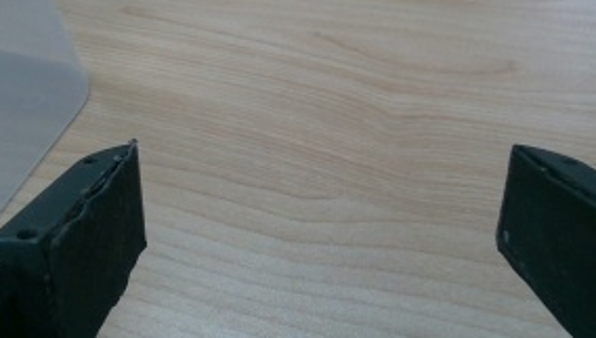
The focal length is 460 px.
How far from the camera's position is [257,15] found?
0.249 meters

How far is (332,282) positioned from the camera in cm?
15.8

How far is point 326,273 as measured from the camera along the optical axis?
0.527 ft

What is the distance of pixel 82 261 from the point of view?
70 mm

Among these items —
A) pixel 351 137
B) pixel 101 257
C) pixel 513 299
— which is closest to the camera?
pixel 101 257

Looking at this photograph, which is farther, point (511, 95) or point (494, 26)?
point (494, 26)

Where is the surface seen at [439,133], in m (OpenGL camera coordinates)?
(0.060, 0.015, -0.194)

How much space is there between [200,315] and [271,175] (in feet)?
0.198

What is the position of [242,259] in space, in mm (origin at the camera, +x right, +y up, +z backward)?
(-20, -32, -165)

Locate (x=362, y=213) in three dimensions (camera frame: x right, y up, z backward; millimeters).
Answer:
(24, -16, -174)

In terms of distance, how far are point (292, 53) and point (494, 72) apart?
9.7 cm

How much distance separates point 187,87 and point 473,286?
0.150m

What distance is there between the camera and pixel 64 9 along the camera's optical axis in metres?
0.263

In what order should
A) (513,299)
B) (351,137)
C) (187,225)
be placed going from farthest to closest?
(351,137)
(187,225)
(513,299)

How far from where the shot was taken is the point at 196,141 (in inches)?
7.77

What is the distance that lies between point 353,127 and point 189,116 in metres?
0.074

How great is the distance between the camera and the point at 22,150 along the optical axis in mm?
184

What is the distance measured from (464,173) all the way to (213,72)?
4.94 inches

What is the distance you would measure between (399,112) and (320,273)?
0.083 metres

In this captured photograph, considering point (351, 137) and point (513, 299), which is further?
point (351, 137)

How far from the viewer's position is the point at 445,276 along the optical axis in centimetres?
15.8

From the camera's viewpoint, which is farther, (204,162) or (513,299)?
(204,162)

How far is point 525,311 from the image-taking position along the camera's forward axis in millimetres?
151
